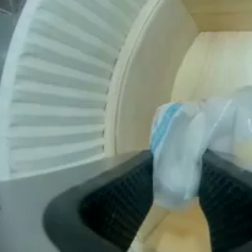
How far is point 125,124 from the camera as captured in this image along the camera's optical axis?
0.508 feet

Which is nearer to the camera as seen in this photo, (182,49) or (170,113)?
(170,113)

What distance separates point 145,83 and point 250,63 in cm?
11.9

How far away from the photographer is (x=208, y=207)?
9.8cm

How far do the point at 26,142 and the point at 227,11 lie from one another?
179 mm

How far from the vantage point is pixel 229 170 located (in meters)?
0.077

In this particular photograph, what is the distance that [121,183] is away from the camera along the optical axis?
0.089 metres

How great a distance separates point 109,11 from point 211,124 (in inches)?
3.71

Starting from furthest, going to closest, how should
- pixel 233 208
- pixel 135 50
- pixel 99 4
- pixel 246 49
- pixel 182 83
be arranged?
1. pixel 182 83
2. pixel 246 49
3. pixel 135 50
4. pixel 99 4
5. pixel 233 208

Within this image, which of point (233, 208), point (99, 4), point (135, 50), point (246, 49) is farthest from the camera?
point (246, 49)

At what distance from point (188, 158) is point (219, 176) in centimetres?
2.3

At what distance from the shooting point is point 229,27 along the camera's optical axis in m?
0.156

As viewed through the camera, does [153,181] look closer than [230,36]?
Yes

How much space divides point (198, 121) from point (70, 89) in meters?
0.079

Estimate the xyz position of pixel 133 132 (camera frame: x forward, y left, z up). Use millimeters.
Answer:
(168, -7, -6)

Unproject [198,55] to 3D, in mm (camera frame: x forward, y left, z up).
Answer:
(194, -84, 80)

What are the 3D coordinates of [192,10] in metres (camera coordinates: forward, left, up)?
(0.137, -0.058, 0.104)

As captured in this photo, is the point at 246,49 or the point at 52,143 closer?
the point at 52,143

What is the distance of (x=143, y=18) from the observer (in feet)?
0.400

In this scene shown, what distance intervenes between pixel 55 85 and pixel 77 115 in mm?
27

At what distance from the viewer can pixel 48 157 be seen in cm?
11.7

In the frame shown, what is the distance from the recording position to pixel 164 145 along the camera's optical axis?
10.8 centimetres

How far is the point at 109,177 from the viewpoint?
8.6cm
